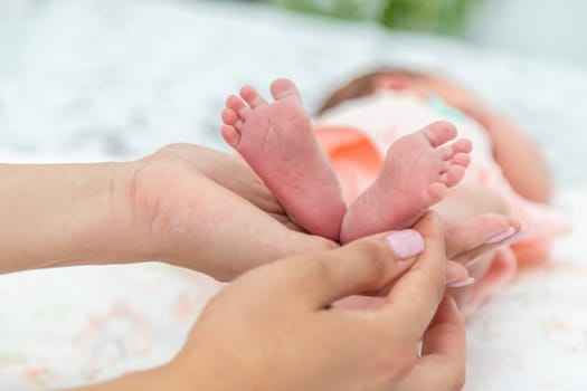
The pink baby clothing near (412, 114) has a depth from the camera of 40.1 in.
